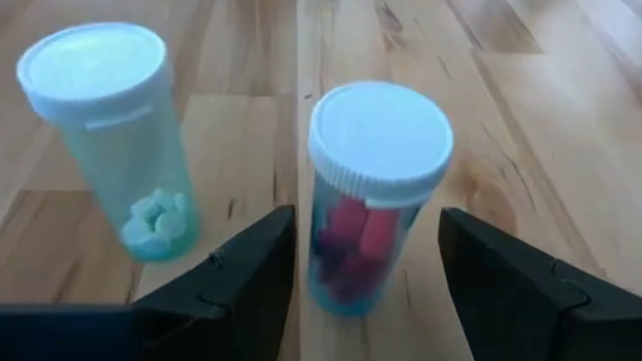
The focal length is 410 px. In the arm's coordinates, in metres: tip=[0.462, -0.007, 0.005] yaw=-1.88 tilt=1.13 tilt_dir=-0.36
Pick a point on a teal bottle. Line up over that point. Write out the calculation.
Teal bottle: at (111, 133)
Spot straight below the gripper: (375, 226)
Gap right in the image ≈ -0.057 m
Gap up in the image ≈ -0.006 m (measured parallel to the ground, though from here the point appears above the landing spot)
Image right, in the arm's axes = (cos(yaw), sin(yaw)) = (cos(-1.88), sin(-1.88)) = (-0.304, -0.953)
Image up, in the arm's axes = (-sin(yaw), cos(yaw)) = (0.953, -0.304)
Move = gap right × image right + gap up × image up = -0.057 × (-0.304, -0.953) + (-0.006) × (0.953, -0.304) = (0.012, 0.056) m
New position = tip + move = (0.462, -0.007) + (0.012, 0.056) = (0.474, 0.049) m
Distance to move = √(0.012² + 0.056²) = 0.057 m
Already lined up (within 0.02 m)? 0.057 ≥ 0.02, so no
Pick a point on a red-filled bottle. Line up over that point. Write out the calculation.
Red-filled bottle: at (373, 195)
Spot straight below the gripper: (375, 226)
Gap right in the image ≈ -0.008 m
Gap up in the image ≈ -0.019 m (measured parallel to the ground, though from here the point appears above the landing spot)
Image right, in the arm's axes = (cos(yaw), sin(yaw)) = (cos(-1.88), sin(-1.88)) = (-0.304, -0.953)
Image up, in the arm's axes = (-sin(yaw), cos(yaw)) = (0.953, -0.304)
Move = gap right × image right + gap up × image up = -0.008 × (-0.304, -0.953) + (-0.019) × (0.953, -0.304) = (-0.016, 0.013) m
New position = tip + move = (0.462, -0.007) + (-0.016, 0.013) = (0.446, 0.006) m
Distance to move = √((-0.016)² + 0.013²) = 0.021 m
Already lined up (within 0.02 m)? 0.021 ≥ 0.02, so no
